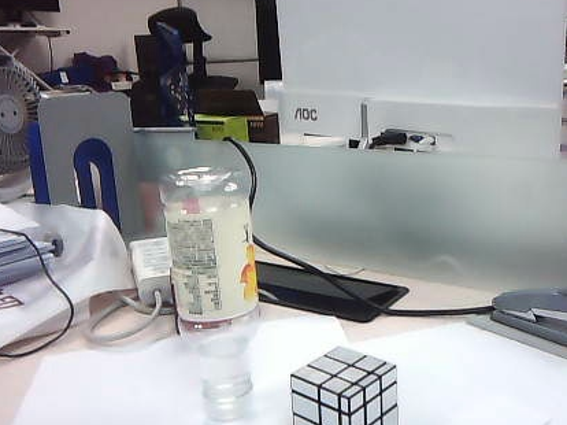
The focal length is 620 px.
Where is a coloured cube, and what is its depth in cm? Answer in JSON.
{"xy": [344, 392], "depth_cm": 43.2}
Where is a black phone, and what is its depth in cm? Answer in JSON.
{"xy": [285, 285], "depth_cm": 75.8}
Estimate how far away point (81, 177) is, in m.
0.93
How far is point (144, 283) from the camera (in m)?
0.71
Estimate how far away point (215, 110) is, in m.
1.23
